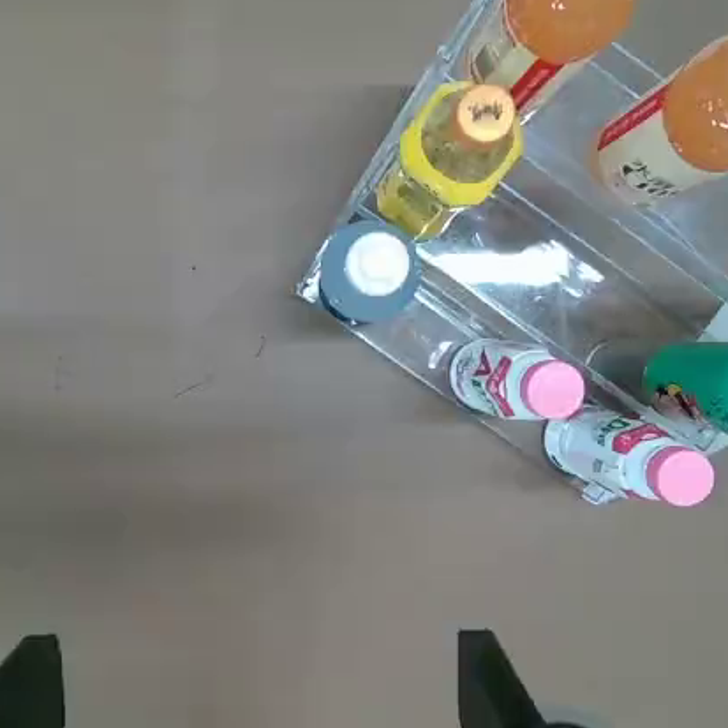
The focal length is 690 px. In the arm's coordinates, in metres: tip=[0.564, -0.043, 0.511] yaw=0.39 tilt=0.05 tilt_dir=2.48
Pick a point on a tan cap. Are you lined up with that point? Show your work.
Tan cap: pixel (487, 111)
Going straight down, the gripper lands at: (309, 414)
Offset right in the image ≈ 0.093 m
Offset up in the image ≈ 0.180 m
Image right, in the arm's axes = (cos(yaw), sin(yaw)) = (cos(0.39), sin(0.39)) = (0.925, 0.380)
Image up, in the arm's axes = (-sin(yaw), cos(yaw)) = (-0.380, 0.925)
Move = offset right × image right + offset up × image up = 0.093 × (0.925, 0.380) + 0.180 × (-0.380, 0.925) = (0.018, 0.202) m
Target = tip + move = (0.564, -0.043) + (0.018, 0.202) = (0.582, 0.159) m
Distance to move = √(0.018² + 0.202²) = 0.203 m
Lined up (within 0.02 m)? 0.203 ≥ 0.02, so no
